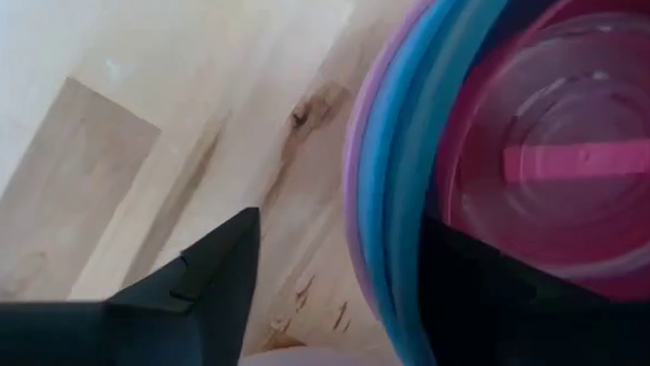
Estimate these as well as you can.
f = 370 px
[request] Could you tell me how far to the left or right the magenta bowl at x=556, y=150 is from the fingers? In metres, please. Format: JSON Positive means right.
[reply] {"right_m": 0.086}
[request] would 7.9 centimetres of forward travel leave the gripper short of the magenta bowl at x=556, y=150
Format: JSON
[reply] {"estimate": false}
